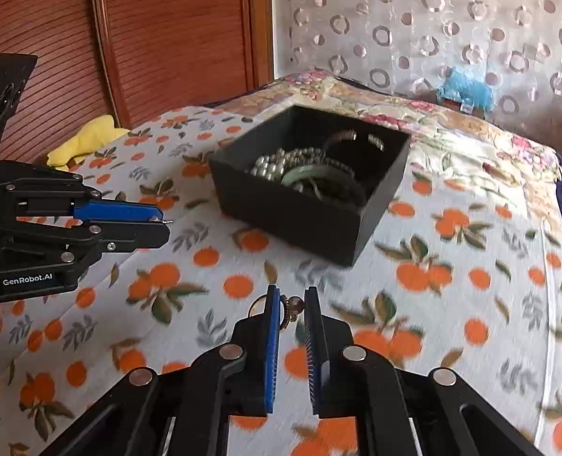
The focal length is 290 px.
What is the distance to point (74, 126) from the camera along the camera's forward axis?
71.5 centimetres

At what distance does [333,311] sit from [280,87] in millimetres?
1275

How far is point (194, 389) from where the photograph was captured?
6.2cm

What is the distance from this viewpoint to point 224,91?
1.190 m

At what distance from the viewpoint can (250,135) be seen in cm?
24.9

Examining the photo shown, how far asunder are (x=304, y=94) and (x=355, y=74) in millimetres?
958

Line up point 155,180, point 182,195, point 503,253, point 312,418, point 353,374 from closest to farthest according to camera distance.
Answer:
point 353,374
point 312,418
point 503,253
point 182,195
point 155,180

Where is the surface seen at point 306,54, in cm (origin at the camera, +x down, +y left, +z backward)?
(-133.6, -19.0, -195.9)

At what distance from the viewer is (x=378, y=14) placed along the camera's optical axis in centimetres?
147.3

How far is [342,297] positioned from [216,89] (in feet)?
3.948

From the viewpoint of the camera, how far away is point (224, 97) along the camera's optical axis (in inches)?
47.57

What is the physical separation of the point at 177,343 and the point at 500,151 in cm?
123.2

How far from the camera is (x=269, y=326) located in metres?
0.091

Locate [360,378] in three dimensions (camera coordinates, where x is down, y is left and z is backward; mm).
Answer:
(42, -22, -71)

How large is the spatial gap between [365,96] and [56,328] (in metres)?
1.386

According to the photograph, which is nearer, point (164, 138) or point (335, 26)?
point (164, 138)

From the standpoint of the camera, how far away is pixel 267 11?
178.9cm

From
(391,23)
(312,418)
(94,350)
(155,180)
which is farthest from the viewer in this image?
(391,23)

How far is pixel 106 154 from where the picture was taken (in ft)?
1.205

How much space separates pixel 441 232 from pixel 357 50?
2.014 m

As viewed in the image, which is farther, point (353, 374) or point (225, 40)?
point (225, 40)

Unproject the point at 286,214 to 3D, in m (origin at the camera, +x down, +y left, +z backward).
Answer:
(-0.010, -0.004, -0.202)

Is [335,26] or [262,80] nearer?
[262,80]
